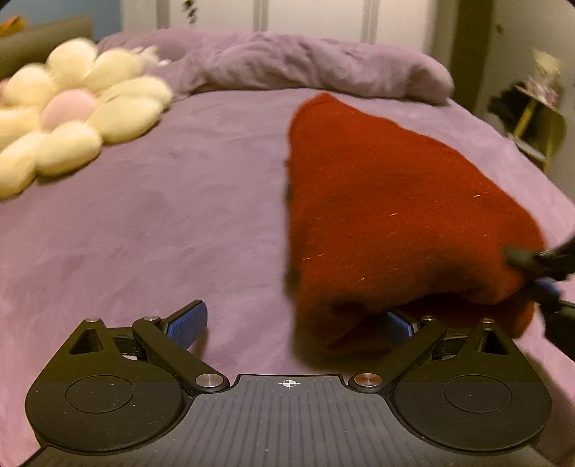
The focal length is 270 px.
<question>Let me check the distance from the spot at pixel x=229, y=281 to the spot at pixel x=119, y=135.
A: 44.6cm
B: 28.1cm</question>
<answer>A</answer>
<question>In the actual world, the spot at pixel x=236, y=57 is how far from the spot at pixel x=322, y=242?
A: 111.6cm
B: 55.8cm
C: 157.9cm
D: 78.9cm</question>
<answer>D</answer>
<question>Does the spot at pixel x=254, y=383 fall at a range of less than 3cm from the camera?
A: Yes
B: No</question>
<answer>B</answer>
<question>whats closer to the camera the spot at pixel x=130, y=36 or the spot at pixel x=390, y=49
A: the spot at pixel x=390, y=49
B: the spot at pixel x=130, y=36</question>
<answer>A</answer>
<question>In terms of depth, which comes first from the camera: the spot at pixel x=236, y=57 or the spot at pixel x=229, y=281?
A: the spot at pixel x=236, y=57
B: the spot at pixel x=229, y=281</question>
<answer>B</answer>
<question>How far is the spot at pixel x=390, y=49 away from the spot at pixel x=254, y=383?
A: 95.2cm
B: 193.7cm</question>
<answer>A</answer>
<question>From where this photo was taken, how far away is the spot at pixel x=322, y=242?
A: 5.9cm
B: 15.9cm
C: 9.7cm</question>
<answer>B</answer>
<question>Looking at this photo, what's the depth of the spot at pixel x=119, y=135?
A: 25.7cm
B: 44.2cm</question>
<answer>B</answer>
